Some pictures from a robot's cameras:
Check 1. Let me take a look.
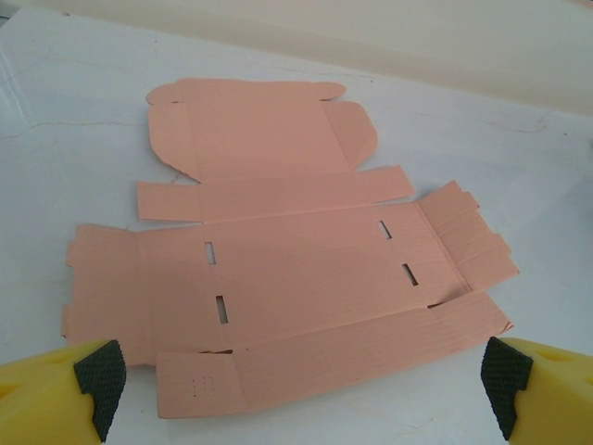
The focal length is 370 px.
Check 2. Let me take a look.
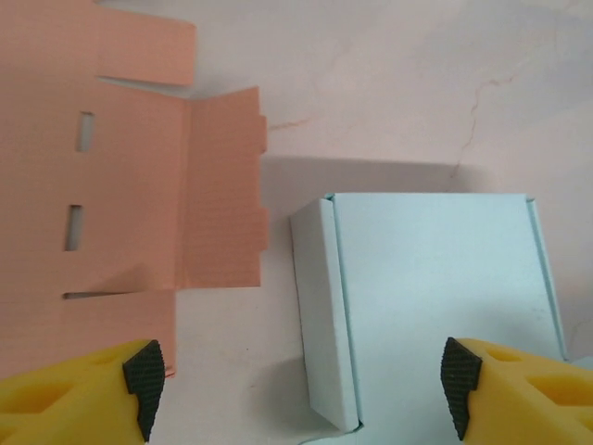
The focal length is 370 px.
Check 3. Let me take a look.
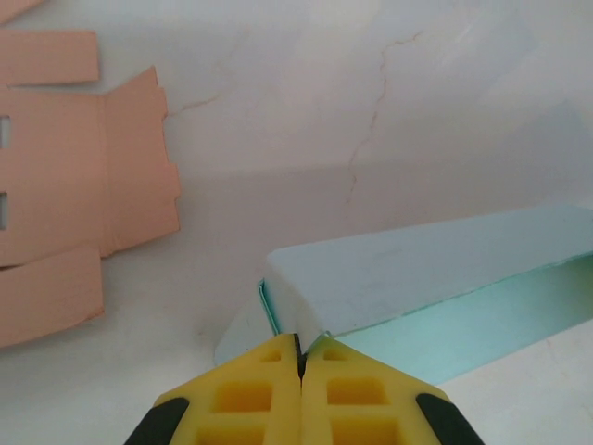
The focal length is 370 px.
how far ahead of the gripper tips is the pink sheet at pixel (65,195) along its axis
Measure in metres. Around 0.102 m forward.
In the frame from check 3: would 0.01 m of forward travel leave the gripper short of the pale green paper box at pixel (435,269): yep
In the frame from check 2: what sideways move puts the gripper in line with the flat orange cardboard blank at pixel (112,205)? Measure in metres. Should be 0.087 m to the left.
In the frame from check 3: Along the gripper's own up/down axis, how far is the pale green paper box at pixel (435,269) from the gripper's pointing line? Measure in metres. 0.014 m up in the wrist view.
